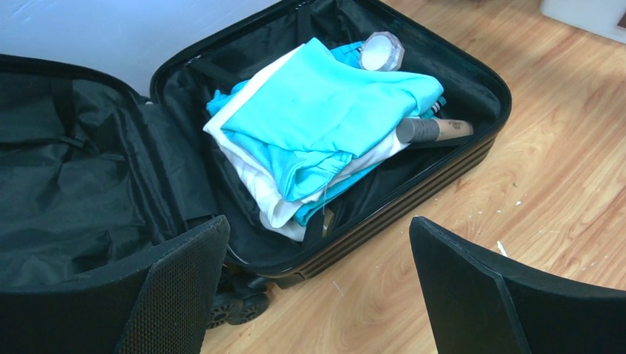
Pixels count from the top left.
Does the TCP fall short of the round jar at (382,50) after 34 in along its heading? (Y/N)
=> N
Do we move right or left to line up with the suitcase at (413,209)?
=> right
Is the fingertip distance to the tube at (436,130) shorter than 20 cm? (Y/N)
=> N
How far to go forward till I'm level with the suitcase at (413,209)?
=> The suitcase at (413,209) is 14.0 cm ahead.
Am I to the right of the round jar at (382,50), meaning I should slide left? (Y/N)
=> N
